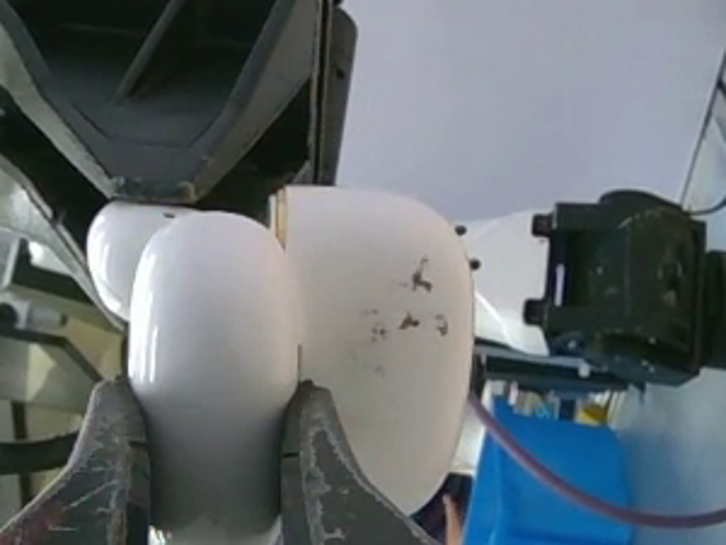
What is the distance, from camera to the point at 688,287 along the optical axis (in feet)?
1.748

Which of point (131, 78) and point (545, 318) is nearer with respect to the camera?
point (131, 78)

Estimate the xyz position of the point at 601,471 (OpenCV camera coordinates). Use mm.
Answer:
(201, 170, 921)

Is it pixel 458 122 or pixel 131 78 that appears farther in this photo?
pixel 458 122

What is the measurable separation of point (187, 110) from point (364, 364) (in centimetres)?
5.6

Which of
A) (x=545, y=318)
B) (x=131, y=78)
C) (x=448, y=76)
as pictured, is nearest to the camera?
(x=131, y=78)

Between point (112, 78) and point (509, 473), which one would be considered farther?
point (509, 473)

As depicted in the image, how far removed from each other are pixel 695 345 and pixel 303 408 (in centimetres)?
43.9

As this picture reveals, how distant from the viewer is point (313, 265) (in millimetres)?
150

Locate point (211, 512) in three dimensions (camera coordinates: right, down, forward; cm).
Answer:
(-1.9, 3.0, 13.0)

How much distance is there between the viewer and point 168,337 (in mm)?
128

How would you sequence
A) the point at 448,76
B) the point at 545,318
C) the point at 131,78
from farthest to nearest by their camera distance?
the point at 448,76, the point at 545,318, the point at 131,78

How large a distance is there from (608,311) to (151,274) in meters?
0.418

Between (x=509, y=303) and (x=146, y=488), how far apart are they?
448 mm

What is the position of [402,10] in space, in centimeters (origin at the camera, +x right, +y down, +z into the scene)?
(2.9, -20.1, 80.8)

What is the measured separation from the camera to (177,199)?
5.92 inches

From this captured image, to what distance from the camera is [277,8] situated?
0.190 metres

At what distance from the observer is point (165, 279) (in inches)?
5.14

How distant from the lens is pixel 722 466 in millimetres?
693

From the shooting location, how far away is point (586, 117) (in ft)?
2.782

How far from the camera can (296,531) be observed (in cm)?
9.3

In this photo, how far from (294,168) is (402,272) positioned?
7.8 cm

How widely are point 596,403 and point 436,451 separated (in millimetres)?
872
